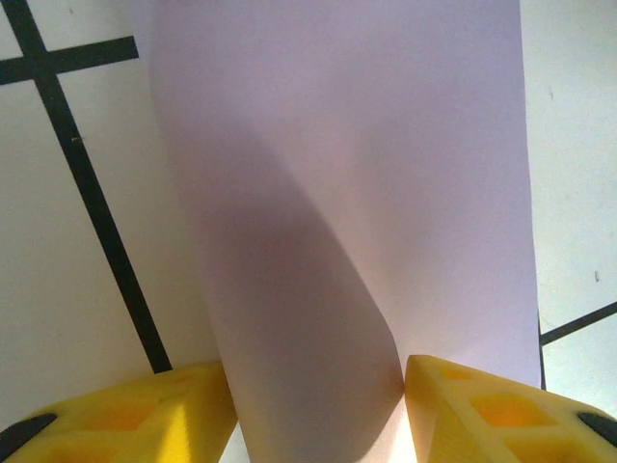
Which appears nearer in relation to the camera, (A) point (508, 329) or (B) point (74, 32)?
(B) point (74, 32)

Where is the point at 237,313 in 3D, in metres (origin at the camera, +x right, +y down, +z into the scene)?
(-0.015, 0.018, 0.084)

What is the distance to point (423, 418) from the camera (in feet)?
0.26

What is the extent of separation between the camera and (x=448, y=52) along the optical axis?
88mm

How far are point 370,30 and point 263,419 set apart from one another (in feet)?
0.30

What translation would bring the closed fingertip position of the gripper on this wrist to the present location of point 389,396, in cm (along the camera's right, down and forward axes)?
(2.0, 0.8, 0.5)

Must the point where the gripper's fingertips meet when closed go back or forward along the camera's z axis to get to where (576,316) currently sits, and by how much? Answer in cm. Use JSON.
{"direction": "forward", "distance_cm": 2.3}

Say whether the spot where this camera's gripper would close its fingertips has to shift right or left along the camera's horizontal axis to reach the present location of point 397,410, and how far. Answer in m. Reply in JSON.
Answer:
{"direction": "right", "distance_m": 0.023}

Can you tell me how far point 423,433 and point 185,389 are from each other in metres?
0.05

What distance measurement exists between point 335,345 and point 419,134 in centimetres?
5.4

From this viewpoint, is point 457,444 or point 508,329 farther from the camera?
point 508,329

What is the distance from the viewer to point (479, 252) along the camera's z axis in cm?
10.1

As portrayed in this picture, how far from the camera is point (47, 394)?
79 mm

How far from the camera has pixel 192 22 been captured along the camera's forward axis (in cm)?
7.3

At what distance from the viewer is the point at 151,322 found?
82 mm

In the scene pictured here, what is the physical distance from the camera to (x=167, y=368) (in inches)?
3.36

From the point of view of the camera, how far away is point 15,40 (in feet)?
0.22

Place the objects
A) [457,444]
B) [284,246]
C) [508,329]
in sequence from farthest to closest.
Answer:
[508,329]
[284,246]
[457,444]

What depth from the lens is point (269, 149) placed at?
0.262 ft

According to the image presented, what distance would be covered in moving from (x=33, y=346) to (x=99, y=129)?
0.05 m

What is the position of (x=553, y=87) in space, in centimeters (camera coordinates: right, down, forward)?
(6.4, -3.8, 9.8)

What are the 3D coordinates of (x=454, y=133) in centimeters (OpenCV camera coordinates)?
(3.6, -2.4, 9.3)

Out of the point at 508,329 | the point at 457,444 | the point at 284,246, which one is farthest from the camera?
the point at 508,329

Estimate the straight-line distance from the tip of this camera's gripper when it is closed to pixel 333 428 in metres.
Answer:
0.01

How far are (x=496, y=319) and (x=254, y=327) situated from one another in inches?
2.74

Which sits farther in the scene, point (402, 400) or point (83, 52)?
point (402, 400)
